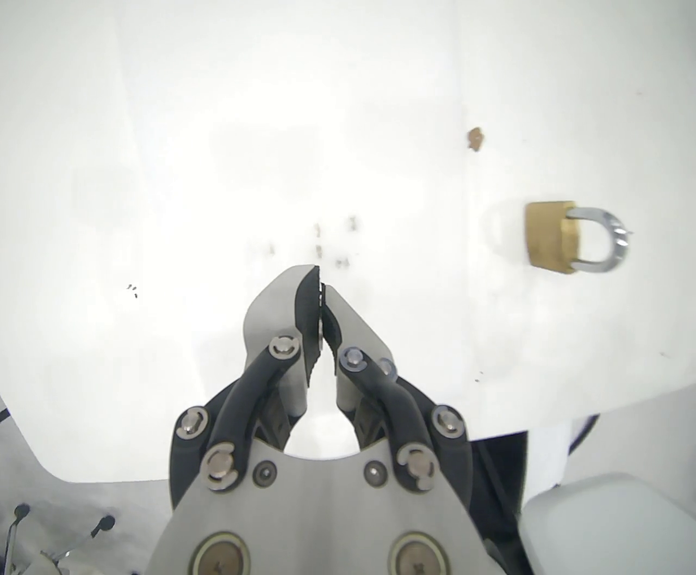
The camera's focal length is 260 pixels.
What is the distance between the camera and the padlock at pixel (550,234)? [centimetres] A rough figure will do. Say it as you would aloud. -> Sixteen centimetres.
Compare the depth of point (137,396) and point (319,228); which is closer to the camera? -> Point (319,228).
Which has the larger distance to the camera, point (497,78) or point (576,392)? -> Point (576,392).
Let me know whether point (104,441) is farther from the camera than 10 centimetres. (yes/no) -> Yes.
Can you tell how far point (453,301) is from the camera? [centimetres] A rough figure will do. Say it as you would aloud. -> Nineteen centimetres.
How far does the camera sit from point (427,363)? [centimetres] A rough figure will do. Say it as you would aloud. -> Twenty centimetres.
